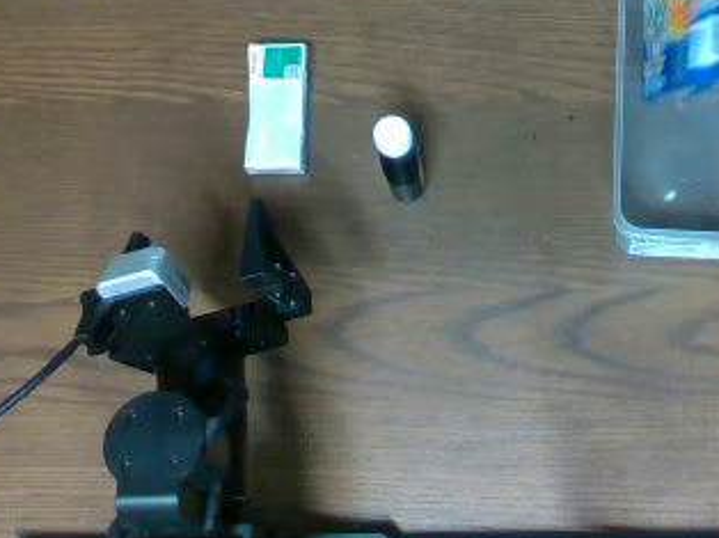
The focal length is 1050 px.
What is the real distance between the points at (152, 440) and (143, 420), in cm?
1.4
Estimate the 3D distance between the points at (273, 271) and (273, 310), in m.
0.050
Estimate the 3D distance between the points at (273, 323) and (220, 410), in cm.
7.3
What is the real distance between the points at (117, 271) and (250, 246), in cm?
10.2
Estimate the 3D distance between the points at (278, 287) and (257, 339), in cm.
4.3
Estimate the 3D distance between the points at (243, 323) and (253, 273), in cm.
3.3
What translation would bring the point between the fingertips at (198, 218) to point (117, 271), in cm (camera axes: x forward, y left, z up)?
-2.8, 4.7, -3.5
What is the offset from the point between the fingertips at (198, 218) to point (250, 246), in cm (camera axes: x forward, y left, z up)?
-4.9, -5.1, -1.6
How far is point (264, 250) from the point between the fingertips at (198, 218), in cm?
8.6
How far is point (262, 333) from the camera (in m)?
0.706
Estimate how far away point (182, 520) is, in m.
0.598
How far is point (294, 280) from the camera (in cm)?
73.7
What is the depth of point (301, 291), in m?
0.727
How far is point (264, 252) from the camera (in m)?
0.700
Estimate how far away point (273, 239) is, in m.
0.744
